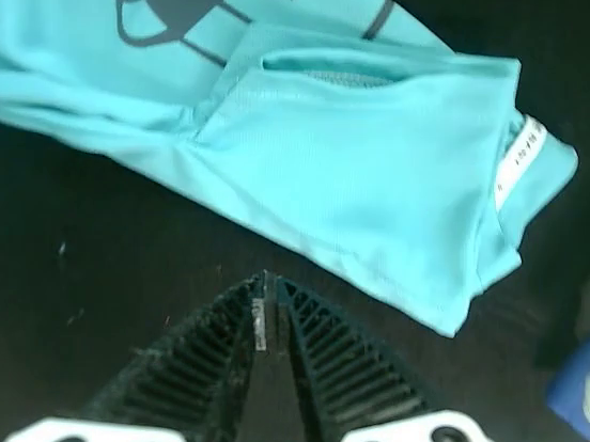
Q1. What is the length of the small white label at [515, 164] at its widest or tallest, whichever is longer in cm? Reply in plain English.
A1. That's around 3.9cm.

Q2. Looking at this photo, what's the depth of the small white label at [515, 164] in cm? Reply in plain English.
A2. About 22.2cm from the camera.

